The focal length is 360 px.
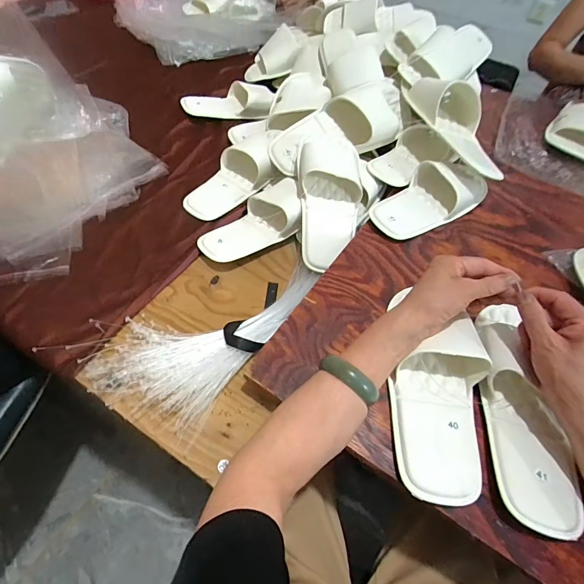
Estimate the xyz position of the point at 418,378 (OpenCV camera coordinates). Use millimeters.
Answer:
(139, 95, 395)

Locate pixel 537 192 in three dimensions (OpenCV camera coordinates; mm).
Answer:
(432, -175, 634)

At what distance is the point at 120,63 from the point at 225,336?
79.5 cm

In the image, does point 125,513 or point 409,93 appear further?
point 125,513

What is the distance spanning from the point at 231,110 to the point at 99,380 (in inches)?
24.13

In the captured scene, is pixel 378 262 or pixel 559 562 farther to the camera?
pixel 378 262

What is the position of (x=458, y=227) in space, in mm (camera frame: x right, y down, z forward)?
(255, -99, 552)

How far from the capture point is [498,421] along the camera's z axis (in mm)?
374

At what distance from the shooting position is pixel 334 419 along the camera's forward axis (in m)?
0.324

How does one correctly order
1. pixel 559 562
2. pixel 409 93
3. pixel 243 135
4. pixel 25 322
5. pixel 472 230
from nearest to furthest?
pixel 559 562, pixel 25 322, pixel 472 230, pixel 409 93, pixel 243 135

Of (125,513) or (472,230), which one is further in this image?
(125,513)

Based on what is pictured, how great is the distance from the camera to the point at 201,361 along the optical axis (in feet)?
1.440

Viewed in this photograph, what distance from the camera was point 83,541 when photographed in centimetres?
83.2

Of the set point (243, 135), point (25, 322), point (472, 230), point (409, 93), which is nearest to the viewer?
point (25, 322)

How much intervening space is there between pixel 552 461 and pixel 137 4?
1.331 meters

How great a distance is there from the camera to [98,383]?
0.420m

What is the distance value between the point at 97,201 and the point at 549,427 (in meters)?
0.698

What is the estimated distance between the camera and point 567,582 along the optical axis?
316 millimetres

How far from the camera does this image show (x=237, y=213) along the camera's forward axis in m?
0.607

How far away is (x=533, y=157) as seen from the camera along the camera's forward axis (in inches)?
25.93

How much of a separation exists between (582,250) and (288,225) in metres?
0.422

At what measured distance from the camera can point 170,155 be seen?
2.255ft

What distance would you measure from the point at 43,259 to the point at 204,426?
1.152ft
